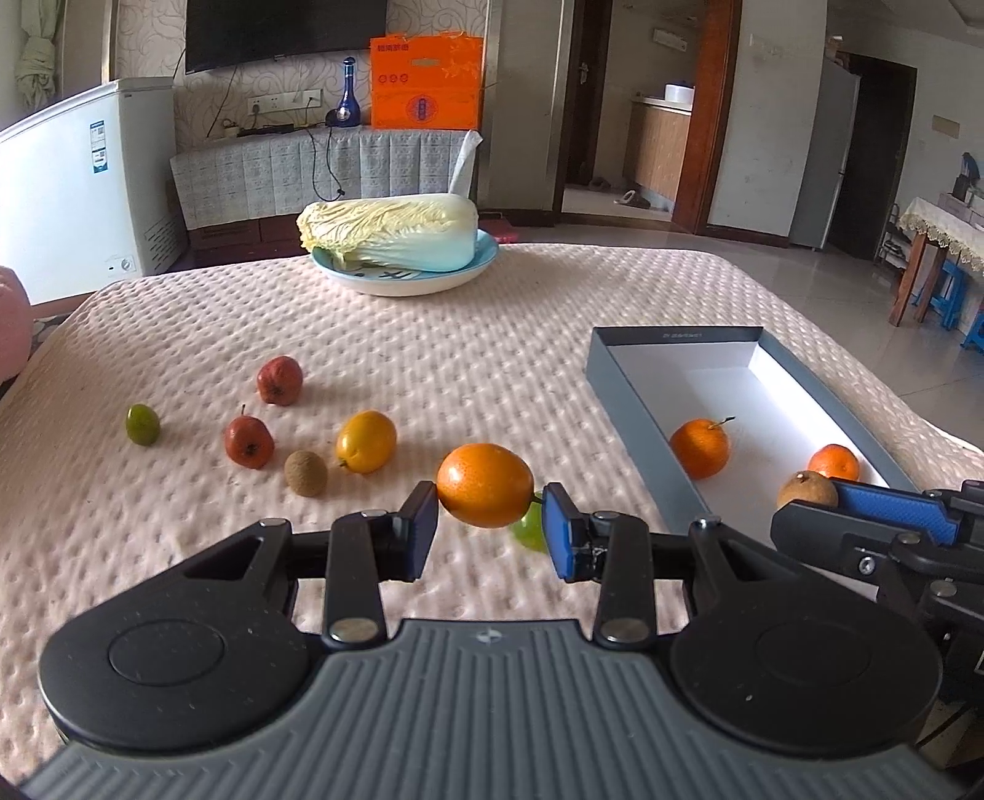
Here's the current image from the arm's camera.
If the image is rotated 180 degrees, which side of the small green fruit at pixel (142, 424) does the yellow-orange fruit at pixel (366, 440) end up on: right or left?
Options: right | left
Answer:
left
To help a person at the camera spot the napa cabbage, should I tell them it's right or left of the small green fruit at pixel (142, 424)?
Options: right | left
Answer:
right
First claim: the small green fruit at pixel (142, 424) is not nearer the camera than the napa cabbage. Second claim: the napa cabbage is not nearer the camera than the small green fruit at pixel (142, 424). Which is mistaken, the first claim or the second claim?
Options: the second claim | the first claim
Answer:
the first claim
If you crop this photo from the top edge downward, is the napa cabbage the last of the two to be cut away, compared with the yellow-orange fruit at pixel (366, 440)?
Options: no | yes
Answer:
no
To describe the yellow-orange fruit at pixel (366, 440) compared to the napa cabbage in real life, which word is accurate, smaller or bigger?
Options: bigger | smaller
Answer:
smaller
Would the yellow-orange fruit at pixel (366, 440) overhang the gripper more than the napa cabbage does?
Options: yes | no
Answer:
no
